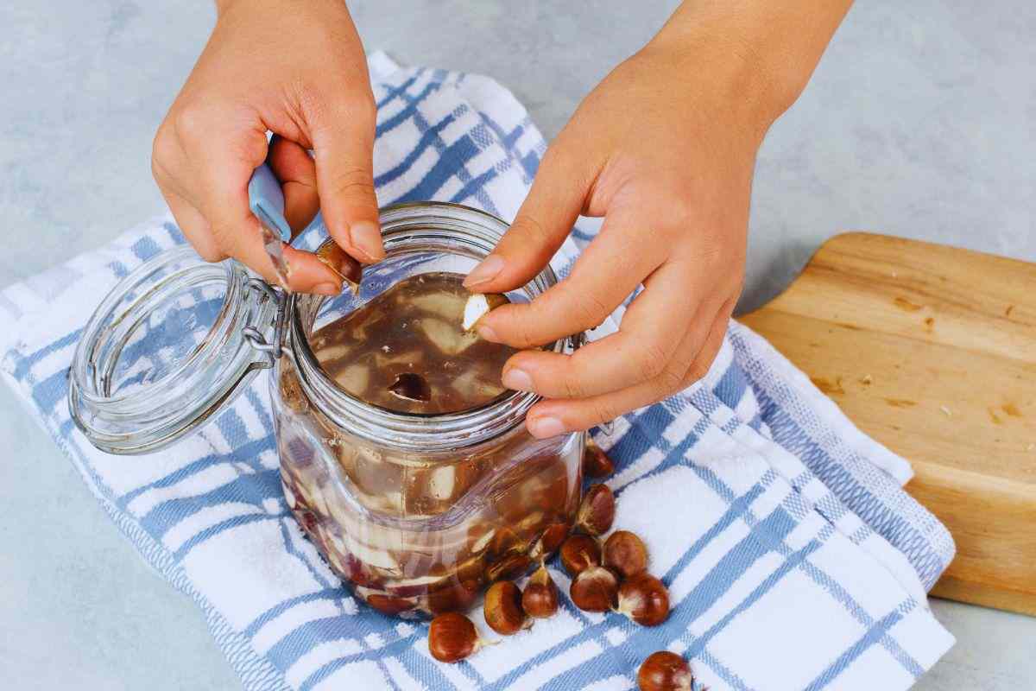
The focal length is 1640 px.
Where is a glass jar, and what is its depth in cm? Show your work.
Location: (335, 440)
Edge pixels: (107, 299), (566, 530)
Size in pixels = √((566 − 107)² + (530 − 299)²) = 514 px
True size ≈ 19.2 cm
Depth = focal length × true size / size in pixels = 1640 × 19.2 / 514 = 61.3 cm
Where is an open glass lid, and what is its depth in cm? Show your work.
Location: (166, 351)
Edge pixels: (85, 434), (247, 273)
Size in pixels = √((247 − 85)² + (434 − 273)²) = 228 px
True size ≈ 8.7 cm
Depth = focal length × true size / size in pixels = 1640 × 8.7 / 228 = 62.6 cm
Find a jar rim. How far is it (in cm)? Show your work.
Location: (418, 424)
Edge pixels: (388, 445), (455, 204)
Size in pixels = √((455 − 388)² + (445 − 204)²) = 250 px
True size ≈ 8.7 cm
Depth = focal length × true size / size in pixels = 1640 × 8.7 / 250 = 57.1 cm
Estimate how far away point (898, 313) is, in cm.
76.7
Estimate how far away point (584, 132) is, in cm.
55.6
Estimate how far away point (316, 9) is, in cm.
60.6
